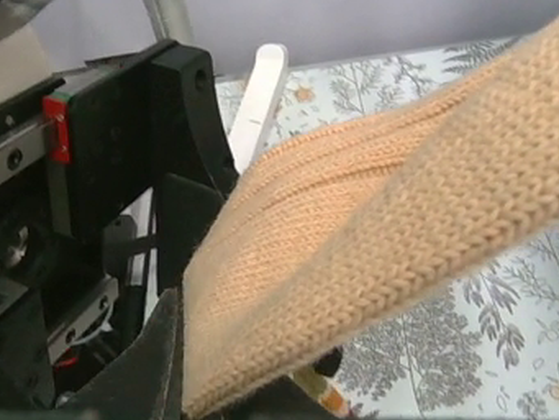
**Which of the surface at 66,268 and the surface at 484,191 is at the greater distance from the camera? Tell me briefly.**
The surface at 66,268 is the farther one.

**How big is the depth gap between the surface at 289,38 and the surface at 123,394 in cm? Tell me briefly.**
Close to 58.7 cm.

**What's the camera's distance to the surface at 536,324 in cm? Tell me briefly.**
47.6 cm, roughly.

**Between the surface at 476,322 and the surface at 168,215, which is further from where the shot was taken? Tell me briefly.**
Looks like the surface at 476,322.

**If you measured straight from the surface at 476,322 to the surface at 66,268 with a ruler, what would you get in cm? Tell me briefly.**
Estimated: 34.3 cm.

